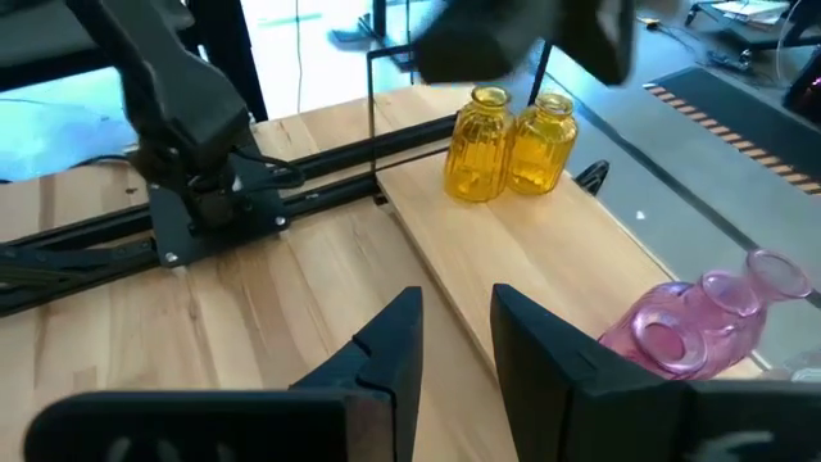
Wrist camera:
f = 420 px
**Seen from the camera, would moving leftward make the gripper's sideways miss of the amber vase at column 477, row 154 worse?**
Yes.

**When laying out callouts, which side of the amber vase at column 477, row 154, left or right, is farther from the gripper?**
Right.

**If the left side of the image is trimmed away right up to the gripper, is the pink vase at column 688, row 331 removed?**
No.

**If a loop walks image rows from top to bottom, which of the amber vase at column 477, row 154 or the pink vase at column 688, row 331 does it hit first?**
The amber vase.

